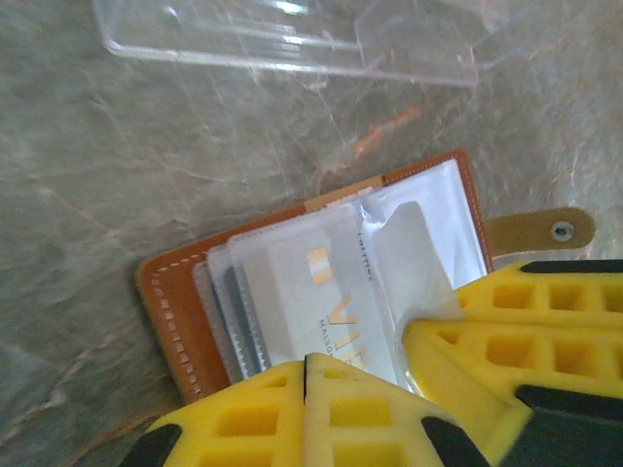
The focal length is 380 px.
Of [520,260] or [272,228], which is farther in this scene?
[520,260]

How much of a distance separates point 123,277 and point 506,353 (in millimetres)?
97

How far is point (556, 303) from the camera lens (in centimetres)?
10.1

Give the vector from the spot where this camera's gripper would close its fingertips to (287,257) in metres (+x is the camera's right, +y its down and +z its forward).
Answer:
(-0.007, -0.028, 0.026)

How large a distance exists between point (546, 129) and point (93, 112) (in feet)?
0.982

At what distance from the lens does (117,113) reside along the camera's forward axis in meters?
0.100

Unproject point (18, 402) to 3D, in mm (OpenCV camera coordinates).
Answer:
(-62, 36, 82)

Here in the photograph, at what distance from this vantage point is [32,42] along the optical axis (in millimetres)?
90

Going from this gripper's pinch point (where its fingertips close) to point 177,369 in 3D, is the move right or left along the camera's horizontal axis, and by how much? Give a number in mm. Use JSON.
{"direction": "left", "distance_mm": 35}

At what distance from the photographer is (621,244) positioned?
367 mm

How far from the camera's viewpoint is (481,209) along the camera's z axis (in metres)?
0.210

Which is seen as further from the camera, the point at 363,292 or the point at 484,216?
the point at 484,216

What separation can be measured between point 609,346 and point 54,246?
127mm

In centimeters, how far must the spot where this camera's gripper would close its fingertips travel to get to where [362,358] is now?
4.5

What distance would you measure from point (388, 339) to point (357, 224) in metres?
0.043

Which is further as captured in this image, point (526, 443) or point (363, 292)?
point (363, 292)

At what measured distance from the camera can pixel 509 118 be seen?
244 mm

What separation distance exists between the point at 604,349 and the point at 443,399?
0.125 ft

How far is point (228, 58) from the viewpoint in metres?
0.122

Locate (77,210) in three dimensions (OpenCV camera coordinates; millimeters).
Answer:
(-56, -6, 92)

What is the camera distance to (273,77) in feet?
0.435

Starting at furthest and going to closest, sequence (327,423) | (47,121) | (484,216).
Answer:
(484,216) → (47,121) → (327,423)

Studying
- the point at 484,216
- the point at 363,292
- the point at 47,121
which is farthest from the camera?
the point at 484,216

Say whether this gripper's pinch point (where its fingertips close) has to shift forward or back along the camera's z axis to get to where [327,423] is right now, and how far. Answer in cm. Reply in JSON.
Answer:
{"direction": "back", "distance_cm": 3.2}

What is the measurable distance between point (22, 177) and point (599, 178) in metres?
0.423

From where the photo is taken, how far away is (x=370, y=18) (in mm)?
168

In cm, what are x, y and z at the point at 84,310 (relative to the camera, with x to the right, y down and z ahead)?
(-5.3, 1.8, 9.1)
